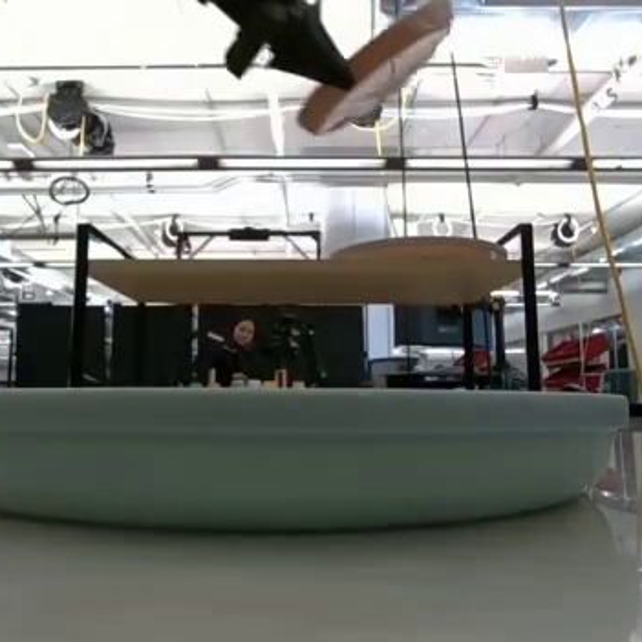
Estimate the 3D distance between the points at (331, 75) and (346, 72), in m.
0.013
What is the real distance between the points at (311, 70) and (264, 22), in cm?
9.7
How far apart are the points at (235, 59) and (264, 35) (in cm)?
2.9
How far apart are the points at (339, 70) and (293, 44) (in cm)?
4.4
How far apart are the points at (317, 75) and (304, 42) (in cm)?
2.9
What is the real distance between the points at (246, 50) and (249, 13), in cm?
2.5
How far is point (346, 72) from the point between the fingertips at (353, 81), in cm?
1.5
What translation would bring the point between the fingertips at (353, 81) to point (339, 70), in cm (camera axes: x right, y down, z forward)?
-1.4, -0.4, -1.3
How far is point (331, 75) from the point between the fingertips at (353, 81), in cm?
2.2
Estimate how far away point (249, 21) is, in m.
0.428
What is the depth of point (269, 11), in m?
0.423
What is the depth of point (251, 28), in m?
0.430
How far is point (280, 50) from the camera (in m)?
0.490
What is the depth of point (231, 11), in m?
0.494
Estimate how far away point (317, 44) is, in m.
0.499
